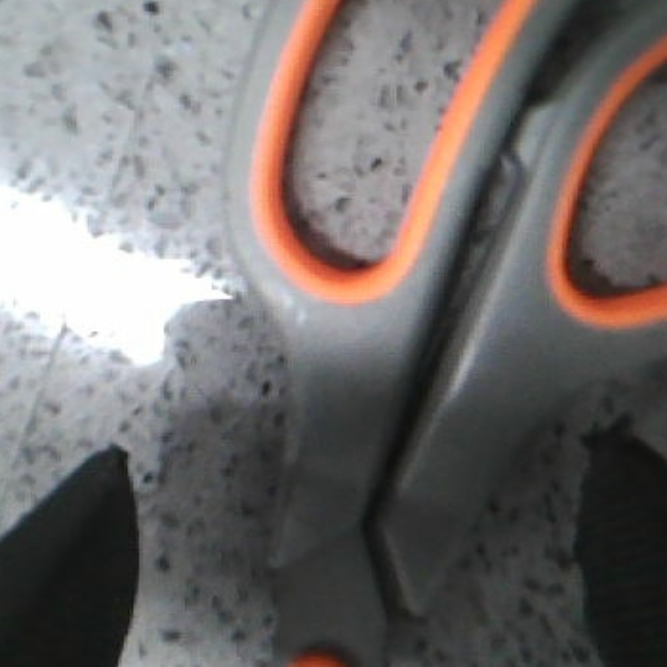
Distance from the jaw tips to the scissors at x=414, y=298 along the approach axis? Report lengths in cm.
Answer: That'd be 1.1 cm.
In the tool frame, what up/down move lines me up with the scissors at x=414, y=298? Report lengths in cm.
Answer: You'd move 2.4 cm up.
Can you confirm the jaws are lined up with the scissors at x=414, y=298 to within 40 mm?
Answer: yes
